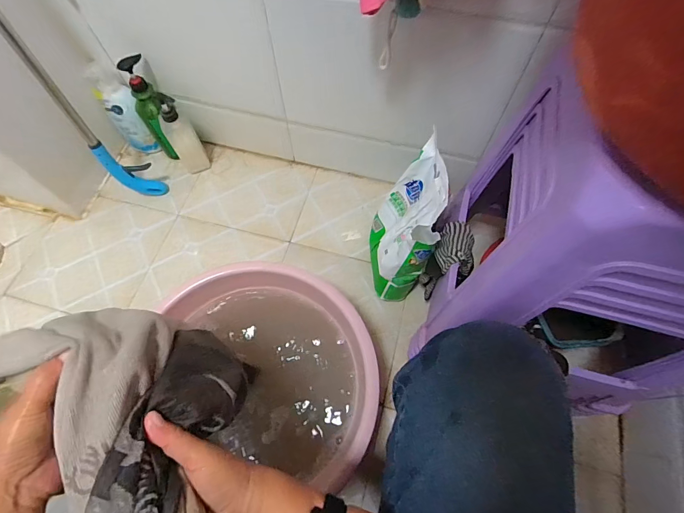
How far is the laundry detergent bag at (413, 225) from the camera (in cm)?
72.1
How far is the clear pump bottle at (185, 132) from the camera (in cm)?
89.9
